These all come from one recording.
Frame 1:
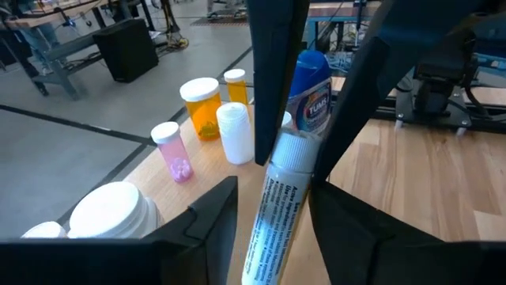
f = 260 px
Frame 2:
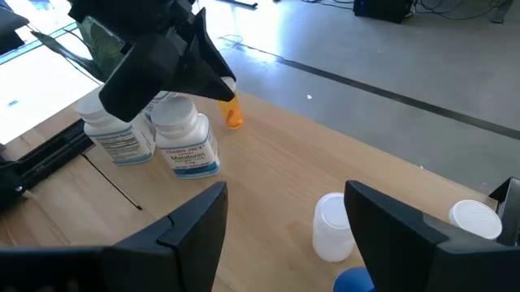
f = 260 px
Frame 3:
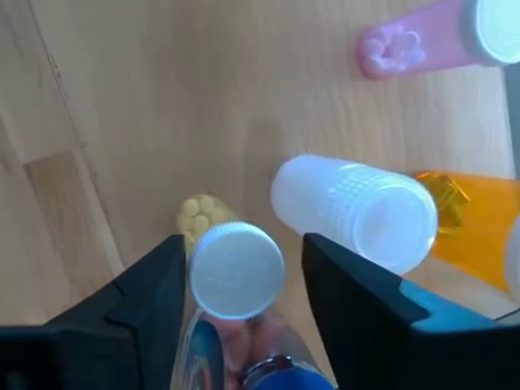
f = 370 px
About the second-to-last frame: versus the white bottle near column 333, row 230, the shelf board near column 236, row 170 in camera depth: farther
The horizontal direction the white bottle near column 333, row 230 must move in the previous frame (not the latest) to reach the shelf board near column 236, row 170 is left.
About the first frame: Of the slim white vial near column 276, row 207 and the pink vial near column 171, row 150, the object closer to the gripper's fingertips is the slim white vial.
